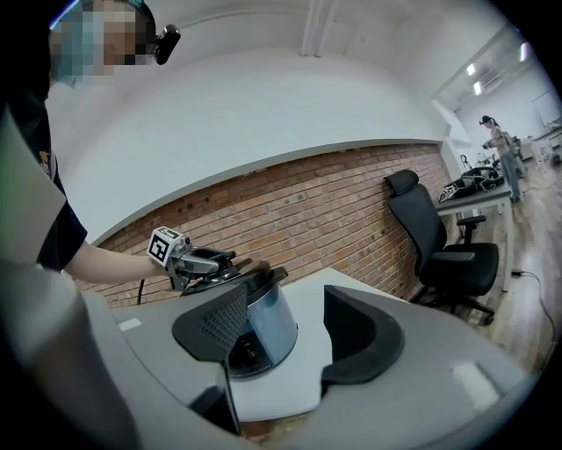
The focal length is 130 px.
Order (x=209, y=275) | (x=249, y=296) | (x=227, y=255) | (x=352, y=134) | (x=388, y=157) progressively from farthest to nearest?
1. (x=388, y=157)
2. (x=352, y=134)
3. (x=227, y=255)
4. (x=209, y=275)
5. (x=249, y=296)

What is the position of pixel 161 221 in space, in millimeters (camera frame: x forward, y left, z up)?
(681, 782, -4)

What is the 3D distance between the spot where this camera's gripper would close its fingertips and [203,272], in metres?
0.247

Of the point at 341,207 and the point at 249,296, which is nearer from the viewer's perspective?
the point at 249,296

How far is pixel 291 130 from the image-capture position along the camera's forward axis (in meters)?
0.699

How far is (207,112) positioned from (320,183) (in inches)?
35.43

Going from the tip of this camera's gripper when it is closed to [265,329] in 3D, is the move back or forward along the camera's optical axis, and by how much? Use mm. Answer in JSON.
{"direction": "forward", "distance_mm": 102}

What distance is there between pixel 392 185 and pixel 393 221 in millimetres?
287

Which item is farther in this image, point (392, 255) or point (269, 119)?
point (392, 255)

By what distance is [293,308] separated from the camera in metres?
0.450

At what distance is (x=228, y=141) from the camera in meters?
0.652

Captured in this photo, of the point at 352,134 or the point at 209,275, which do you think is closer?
the point at 209,275

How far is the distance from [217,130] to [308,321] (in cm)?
101.6

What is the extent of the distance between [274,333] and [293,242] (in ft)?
1.786

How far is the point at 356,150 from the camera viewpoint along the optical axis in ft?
2.922

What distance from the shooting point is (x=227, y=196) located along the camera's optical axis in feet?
2.445

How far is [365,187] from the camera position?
849mm

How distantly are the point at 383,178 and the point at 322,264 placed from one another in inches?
32.78

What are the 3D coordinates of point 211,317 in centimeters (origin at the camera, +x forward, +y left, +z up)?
(6.1, 4.1, -5.5)

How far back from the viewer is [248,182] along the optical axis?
768mm

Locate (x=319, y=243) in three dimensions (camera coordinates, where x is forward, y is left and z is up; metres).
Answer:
(0.759, -0.215, -0.128)

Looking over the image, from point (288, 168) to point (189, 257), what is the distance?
28.71 inches

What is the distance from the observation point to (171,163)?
60.3 cm

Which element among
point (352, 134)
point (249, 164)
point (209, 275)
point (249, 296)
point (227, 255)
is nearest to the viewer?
point (249, 296)

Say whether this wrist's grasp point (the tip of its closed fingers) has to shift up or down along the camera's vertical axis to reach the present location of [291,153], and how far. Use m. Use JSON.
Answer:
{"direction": "up", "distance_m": 0.430}

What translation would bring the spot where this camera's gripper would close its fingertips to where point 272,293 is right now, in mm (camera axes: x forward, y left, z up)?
(157, 14, -101)

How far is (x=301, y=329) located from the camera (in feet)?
1.055
